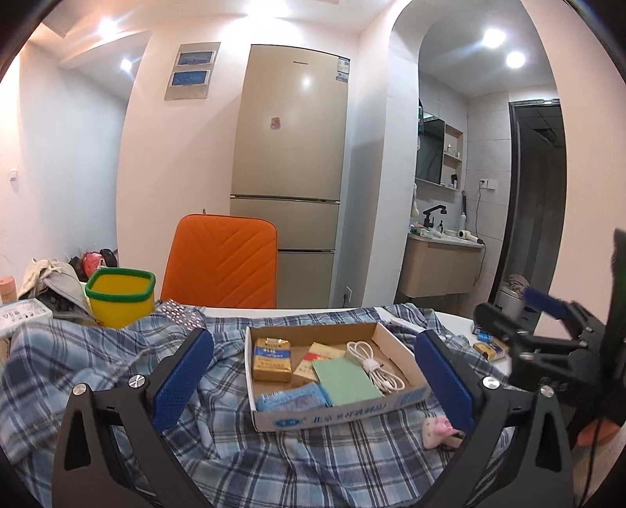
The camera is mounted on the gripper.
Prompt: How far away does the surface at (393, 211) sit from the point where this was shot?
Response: approx. 4.3 feet

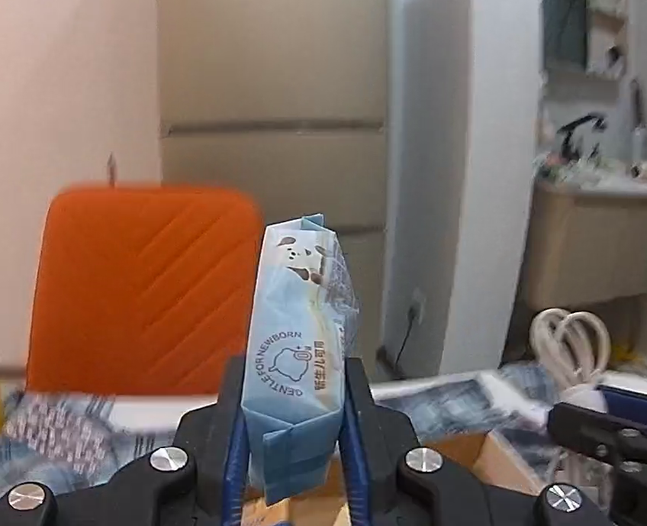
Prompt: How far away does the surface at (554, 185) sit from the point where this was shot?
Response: approx. 4.2 feet

